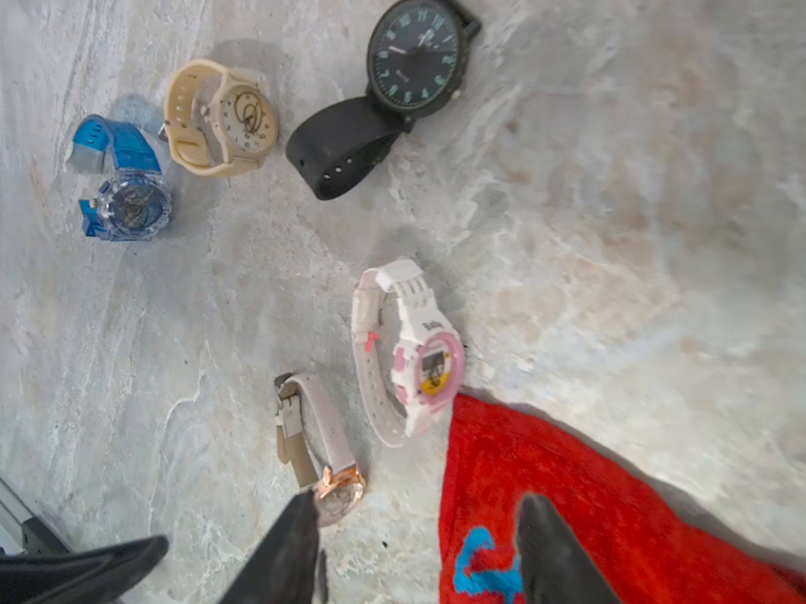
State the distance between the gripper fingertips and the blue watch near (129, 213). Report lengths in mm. 246 millimeters.
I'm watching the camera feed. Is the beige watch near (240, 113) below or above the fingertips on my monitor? Above.
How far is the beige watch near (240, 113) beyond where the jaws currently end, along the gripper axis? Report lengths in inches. 5.8 inches.
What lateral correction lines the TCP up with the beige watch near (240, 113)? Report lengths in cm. Left by 8.6 centimeters.
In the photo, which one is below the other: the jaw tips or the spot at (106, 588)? The spot at (106, 588).
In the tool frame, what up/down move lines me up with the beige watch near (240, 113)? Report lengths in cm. Up by 5.5 centimeters.
